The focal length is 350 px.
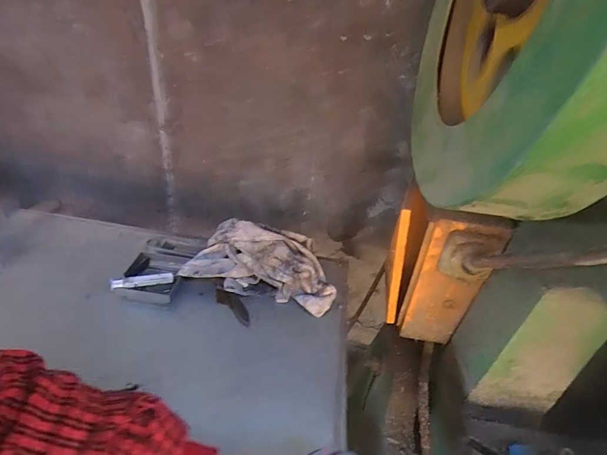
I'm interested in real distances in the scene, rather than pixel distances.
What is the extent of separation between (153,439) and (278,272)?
40.5cm

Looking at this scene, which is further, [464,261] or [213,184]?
[213,184]

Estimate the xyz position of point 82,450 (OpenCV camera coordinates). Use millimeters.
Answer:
(-173, 175, 273)

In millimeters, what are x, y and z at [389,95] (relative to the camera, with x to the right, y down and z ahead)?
(291, -446, 1178)

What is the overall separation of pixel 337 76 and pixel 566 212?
3.016 feet

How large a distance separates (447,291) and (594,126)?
42.6 centimetres

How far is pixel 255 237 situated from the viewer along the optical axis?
2.215 ft

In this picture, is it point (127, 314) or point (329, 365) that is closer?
point (329, 365)

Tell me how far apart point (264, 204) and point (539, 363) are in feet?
3.693

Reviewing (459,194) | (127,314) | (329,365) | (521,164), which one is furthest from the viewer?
(127,314)

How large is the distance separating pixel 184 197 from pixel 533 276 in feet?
4.565

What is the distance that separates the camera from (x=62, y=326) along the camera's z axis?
59.2 centimetres

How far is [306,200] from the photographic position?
1414 millimetres

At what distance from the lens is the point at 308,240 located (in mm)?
696

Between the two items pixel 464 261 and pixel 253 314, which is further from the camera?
pixel 253 314

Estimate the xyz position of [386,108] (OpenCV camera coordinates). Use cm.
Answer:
(28.1, -40.5, 118.5)

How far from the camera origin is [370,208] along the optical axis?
137.9 cm

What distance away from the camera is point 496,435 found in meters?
0.538

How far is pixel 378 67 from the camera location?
1138 millimetres

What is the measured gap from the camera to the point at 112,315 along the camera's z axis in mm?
615

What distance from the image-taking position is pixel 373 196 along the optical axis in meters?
1.356

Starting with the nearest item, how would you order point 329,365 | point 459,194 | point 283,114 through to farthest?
1. point 459,194
2. point 329,365
3. point 283,114

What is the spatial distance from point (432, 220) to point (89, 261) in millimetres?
662
